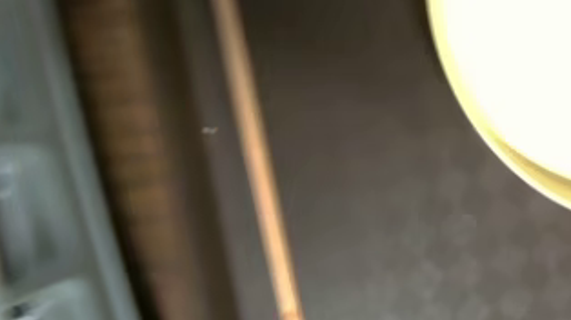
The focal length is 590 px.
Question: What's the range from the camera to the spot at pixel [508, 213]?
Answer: ~23.6 centimeters

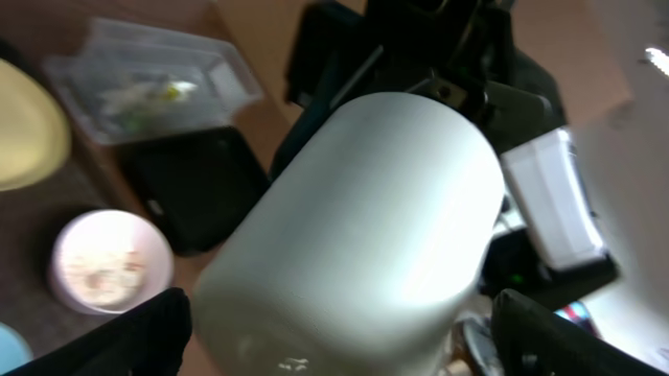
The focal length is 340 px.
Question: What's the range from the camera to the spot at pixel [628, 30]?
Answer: ~175.7 centimeters

